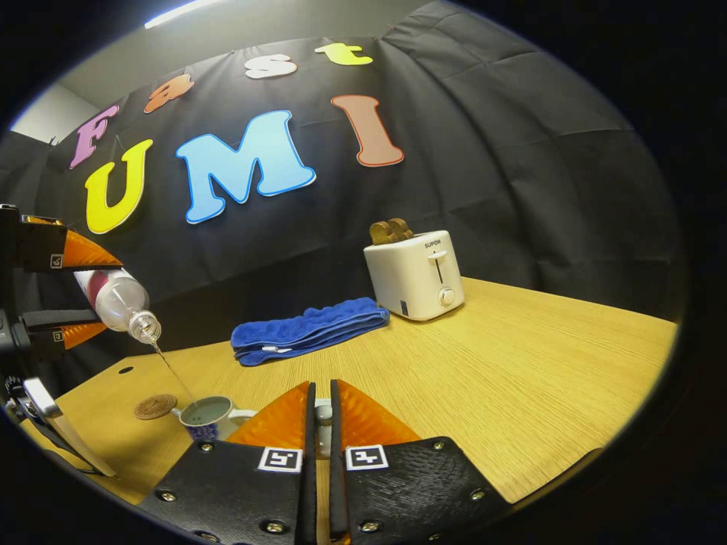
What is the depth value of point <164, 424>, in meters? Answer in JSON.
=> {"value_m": 0.172}
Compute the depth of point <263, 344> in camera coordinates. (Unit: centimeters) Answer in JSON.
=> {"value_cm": 42.1}
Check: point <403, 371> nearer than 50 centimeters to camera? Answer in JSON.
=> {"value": true}
